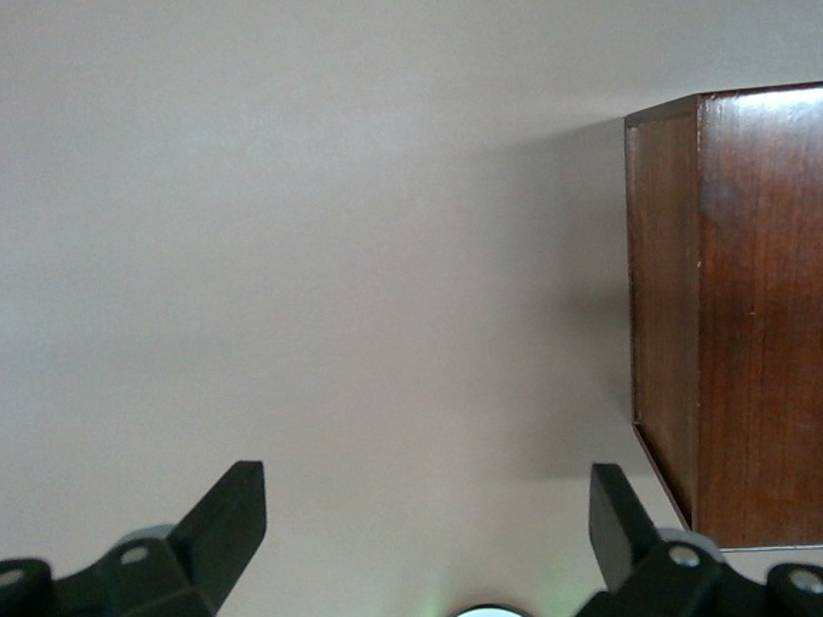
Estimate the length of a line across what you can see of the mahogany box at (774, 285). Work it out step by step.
Real size ≈ 33.8 cm
Edges: (769, 88), (782, 544)
Size in the image = sqrt((782 - 769)^2 + (544 - 88)^2) = 456 px
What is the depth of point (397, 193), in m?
0.599
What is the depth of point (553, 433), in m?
0.648
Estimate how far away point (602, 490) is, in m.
0.141
